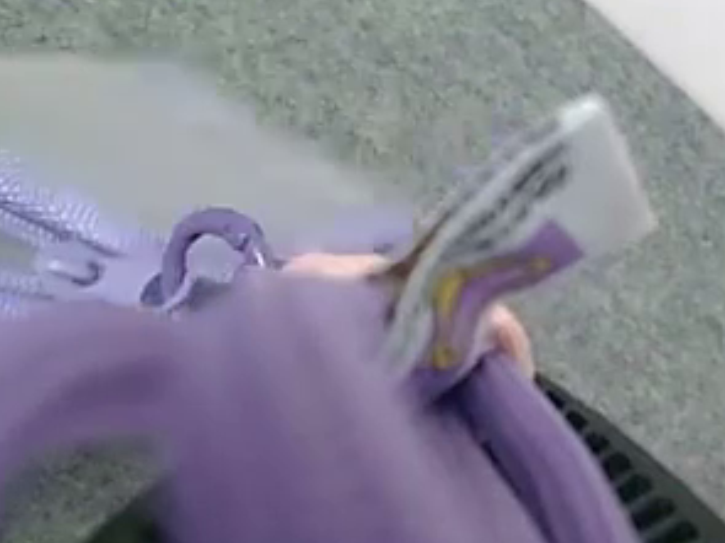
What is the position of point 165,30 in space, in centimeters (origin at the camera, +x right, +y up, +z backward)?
(-7.8, 9.7, -45.6)

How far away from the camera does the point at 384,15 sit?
0.494 metres

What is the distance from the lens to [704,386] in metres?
0.465

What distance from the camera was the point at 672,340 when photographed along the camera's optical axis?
47.0cm

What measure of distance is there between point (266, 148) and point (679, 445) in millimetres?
207

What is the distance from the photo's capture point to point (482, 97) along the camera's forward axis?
493mm

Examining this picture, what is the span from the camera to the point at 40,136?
414 millimetres

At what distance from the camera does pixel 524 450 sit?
115 millimetres

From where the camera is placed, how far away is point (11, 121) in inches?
16.37

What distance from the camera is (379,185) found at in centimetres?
45.6

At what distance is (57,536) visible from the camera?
0.354m

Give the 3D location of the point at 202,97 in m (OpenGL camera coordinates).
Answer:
(-0.062, 0.069, -0.447)

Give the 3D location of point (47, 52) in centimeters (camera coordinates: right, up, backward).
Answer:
(-11.7, 8.3, -43.6)
